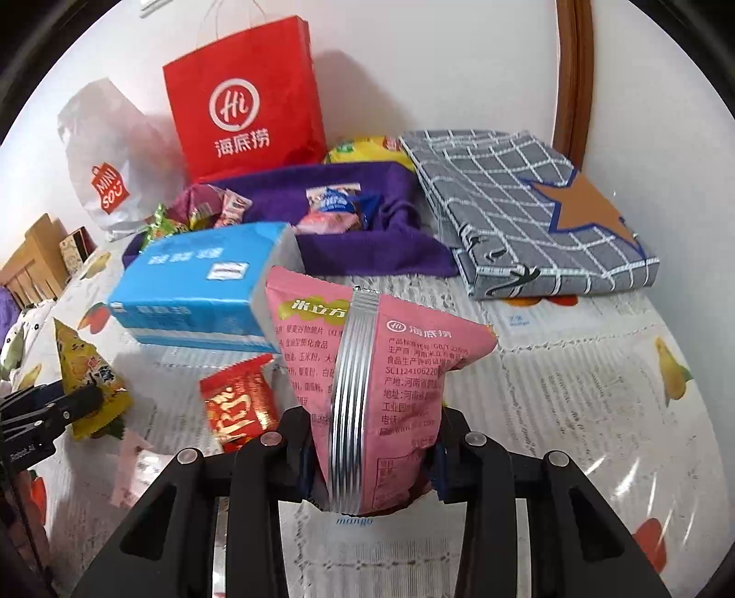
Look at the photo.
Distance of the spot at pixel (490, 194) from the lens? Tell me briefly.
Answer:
Roughly 28.8 centimeters from the viewpoint.
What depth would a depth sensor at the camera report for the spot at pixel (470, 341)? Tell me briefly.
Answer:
It's roughly 8.8 centimeters from the lens.
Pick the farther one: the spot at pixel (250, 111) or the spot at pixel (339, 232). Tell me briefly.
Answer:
The spot at pixel (250, 111) is farther.
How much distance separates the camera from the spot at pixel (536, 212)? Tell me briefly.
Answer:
That's 27.0 centimeters.
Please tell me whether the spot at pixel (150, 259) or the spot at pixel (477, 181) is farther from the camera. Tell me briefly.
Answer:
Looks like the spot at pixel (477, 181).
